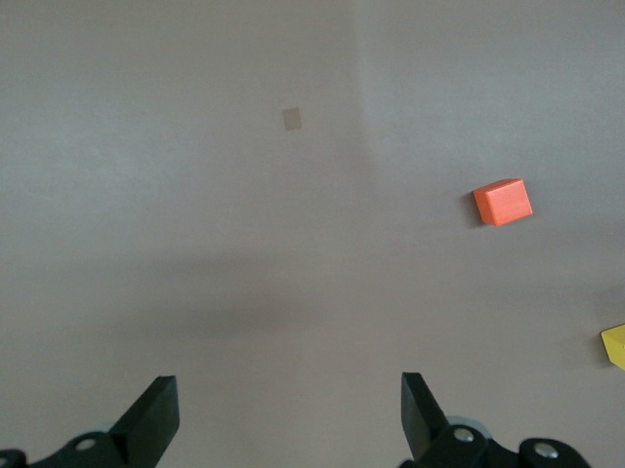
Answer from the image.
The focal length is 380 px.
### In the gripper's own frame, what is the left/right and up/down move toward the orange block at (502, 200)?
Move the gripper 25.0 cm right and 8.3 cm up.

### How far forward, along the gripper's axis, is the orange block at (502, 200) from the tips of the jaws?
The orange block at (502, 200): 32.9 cm.

